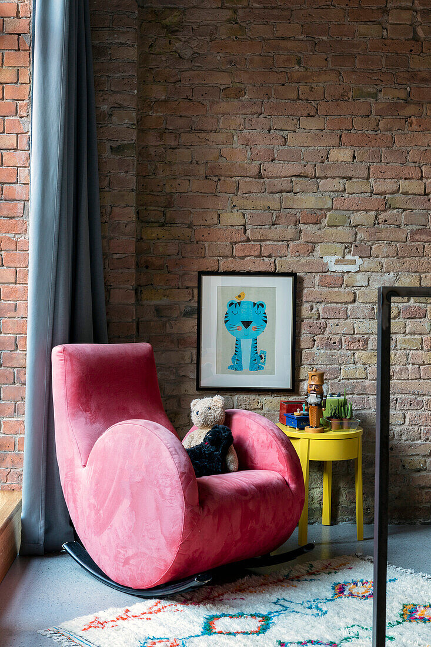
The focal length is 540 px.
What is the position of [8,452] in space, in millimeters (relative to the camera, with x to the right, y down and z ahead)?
(-946, 587, 2479)

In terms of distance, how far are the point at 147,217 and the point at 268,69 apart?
1018mm

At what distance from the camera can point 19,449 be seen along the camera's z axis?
2.48 metres

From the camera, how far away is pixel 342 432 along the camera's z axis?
8.55 feet

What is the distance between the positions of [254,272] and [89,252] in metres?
0.88

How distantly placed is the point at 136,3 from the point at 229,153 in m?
0.88

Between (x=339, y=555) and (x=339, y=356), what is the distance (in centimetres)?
102

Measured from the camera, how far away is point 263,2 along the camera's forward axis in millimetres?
2896

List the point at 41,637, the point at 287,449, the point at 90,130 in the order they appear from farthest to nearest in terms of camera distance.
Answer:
1. the point at 90,130
2. the point at 287,449
3. the point at 41,637

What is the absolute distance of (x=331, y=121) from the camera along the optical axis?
293cm

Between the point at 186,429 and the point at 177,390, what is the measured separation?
0.70 ft

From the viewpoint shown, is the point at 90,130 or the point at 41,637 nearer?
the point at 41,637

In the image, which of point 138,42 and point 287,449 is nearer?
point 287,449

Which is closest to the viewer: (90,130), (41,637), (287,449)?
(41,637)

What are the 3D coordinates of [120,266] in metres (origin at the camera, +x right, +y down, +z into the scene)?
(-0.49, -0.29, 2.79)

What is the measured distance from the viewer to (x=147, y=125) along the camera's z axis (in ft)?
9.50

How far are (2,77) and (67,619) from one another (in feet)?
7.37

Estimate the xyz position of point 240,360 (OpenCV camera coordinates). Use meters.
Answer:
(0.13, 0.20, 2.90)

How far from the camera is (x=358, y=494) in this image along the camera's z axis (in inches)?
105

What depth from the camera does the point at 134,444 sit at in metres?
1.84

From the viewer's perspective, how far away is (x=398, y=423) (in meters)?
2.94

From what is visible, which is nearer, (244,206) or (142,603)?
(142,603)

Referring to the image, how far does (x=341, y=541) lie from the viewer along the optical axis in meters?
2.58
